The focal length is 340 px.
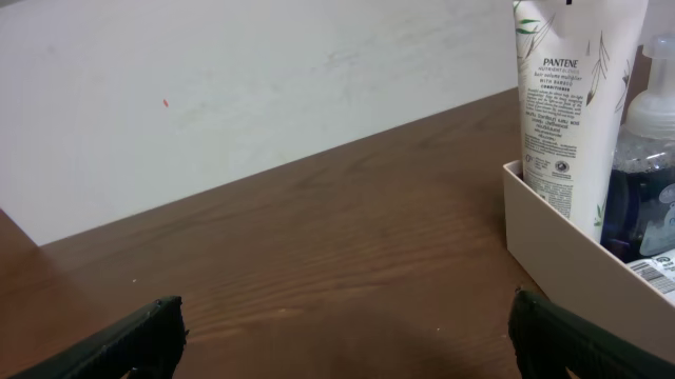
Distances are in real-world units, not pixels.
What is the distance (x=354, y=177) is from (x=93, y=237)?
47.8 centimetres

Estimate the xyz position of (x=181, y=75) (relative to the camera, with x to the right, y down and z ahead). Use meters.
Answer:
(-0.252, -0.183, 0.542)

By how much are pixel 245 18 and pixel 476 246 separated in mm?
459

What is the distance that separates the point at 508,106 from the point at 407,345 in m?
0.455

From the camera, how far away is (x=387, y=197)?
44.5 cm

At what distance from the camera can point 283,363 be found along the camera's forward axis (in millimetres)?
283

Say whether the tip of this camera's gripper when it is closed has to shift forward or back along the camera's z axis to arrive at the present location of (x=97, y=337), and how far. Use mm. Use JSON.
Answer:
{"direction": "back", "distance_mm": 27}

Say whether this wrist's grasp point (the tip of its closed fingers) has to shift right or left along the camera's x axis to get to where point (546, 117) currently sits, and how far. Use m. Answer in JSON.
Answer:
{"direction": "right", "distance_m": 0.133}

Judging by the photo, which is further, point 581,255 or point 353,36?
point 353,36

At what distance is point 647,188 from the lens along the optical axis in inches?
8.71

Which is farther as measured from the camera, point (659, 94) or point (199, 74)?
point (199, 74)

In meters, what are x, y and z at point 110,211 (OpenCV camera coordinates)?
(-0.428, 0.039, 0.633)

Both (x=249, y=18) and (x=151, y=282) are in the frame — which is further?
(x=249, y=18)

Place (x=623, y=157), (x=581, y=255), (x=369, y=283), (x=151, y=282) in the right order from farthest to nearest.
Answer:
(x=151, y=282) → (x=369, y=283) → (x=623, y=157) → (x=581, y=255)

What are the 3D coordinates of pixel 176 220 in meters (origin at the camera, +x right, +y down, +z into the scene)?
(-0.271, 0.050, 0.565)

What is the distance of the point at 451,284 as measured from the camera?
0.302 metres

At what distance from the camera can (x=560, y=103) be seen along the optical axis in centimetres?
20.7

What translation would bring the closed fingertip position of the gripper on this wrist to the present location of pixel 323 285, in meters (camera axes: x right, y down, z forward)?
(-0.016, 0.063, 0.249)

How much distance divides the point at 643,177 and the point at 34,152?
78.9 cm

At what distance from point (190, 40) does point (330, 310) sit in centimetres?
45.5

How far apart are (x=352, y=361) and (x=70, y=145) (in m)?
0.591

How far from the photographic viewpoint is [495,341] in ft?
0.815

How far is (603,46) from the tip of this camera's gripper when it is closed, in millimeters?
199

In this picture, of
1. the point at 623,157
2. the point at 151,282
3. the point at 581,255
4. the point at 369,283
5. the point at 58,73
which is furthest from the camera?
the point at 58,73

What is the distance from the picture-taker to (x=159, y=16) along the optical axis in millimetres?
501

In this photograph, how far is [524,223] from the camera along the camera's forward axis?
0.867ft

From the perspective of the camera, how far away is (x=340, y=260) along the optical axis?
14.52 inches
